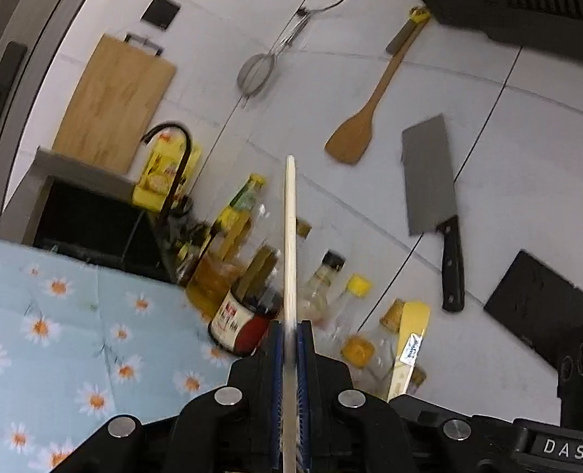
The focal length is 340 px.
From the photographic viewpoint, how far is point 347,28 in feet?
2.387

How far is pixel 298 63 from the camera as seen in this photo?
2.764 feet

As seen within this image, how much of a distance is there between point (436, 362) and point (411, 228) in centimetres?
19.2

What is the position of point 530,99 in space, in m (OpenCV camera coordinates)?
(0.342, -0.200, 0.371)

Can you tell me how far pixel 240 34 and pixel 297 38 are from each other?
183 millimetres

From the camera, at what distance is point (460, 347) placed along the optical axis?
1.233 ft

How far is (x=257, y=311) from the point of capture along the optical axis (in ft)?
1.785

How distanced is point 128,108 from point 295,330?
962 millimetres

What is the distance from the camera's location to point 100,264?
2.937 ft

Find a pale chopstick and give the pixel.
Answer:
(290, 242)

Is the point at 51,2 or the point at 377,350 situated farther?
the point at 51,2

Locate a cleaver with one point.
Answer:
[431, 186]

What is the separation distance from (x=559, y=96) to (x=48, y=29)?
45.48 inches

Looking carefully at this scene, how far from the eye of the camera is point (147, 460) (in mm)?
62

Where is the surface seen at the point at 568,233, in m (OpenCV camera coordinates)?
(0.329, -0.007, 0.307)

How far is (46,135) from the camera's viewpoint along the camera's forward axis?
30.47 inches

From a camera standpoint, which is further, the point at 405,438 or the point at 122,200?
the point at 122,200

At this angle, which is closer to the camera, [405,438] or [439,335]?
[405,438]

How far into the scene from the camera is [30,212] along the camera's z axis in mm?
566
